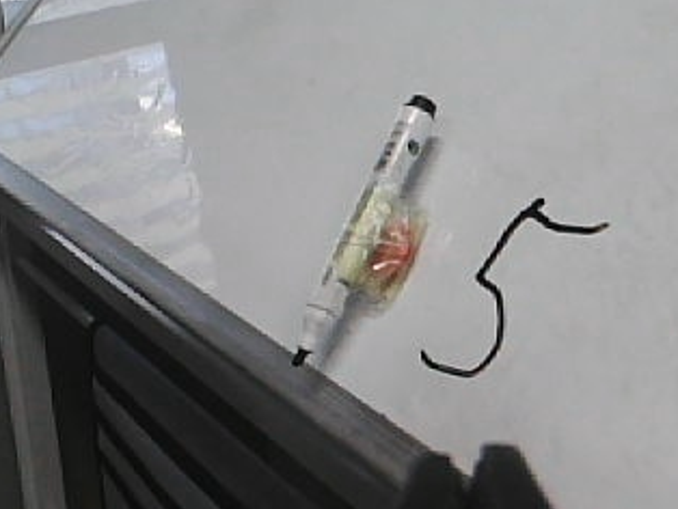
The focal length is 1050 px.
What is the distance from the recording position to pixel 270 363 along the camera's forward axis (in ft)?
1.603

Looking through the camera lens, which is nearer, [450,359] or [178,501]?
[450,359]

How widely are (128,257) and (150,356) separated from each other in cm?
11.0

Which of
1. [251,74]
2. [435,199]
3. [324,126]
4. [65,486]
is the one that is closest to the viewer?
[435,199]

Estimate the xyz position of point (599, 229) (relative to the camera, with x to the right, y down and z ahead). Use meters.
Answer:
(0.100, -0.010, 0.398)

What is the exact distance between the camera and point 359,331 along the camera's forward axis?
464 millimetres

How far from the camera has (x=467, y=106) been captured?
0.486 meters

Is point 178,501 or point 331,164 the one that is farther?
point 178,501

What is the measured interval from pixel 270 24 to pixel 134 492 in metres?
0.358

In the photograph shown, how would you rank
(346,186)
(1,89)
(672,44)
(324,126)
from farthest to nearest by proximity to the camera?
(1,89), (324,126), (346,186), (672,44)

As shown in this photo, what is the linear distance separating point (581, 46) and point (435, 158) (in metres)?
0.084

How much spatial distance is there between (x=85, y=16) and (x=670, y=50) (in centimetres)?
54.5

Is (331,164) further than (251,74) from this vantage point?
No

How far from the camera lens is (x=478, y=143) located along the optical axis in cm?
46.9

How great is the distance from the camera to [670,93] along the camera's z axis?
0.404m

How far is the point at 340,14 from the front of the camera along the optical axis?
0.599 m

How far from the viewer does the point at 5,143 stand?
0.826 meters

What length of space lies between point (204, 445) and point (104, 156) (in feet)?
0.661

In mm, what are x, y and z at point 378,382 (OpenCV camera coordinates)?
(17, 54, 442)

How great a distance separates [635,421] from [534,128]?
0.150 meters

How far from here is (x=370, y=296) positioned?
1.523 feet

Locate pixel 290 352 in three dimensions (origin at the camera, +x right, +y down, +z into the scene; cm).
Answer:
(-2.2, 4.5, 49.0)

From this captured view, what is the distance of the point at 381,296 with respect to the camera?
18.10 inches
